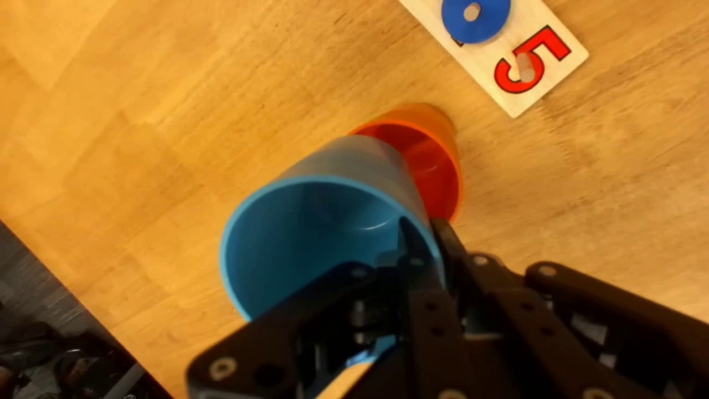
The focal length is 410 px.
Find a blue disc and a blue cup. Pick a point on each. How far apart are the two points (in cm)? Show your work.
Blue disc: at (476, 31), depth: about 23.8 cm
Blue cup: at (316, 222), depth: about 22.2 cm
Difference across the image: about 14.4 cm
Depth difference = 23.8 - 22.2 = 1.6 cm
Total distance = sqrt(difference across the image^2 + depth difference^2) = sqrt(14.4^2 + 1.6^2) = 14.5 cm
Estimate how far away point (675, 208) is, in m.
0.271
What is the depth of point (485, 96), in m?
0.274
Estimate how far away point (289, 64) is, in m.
0.305
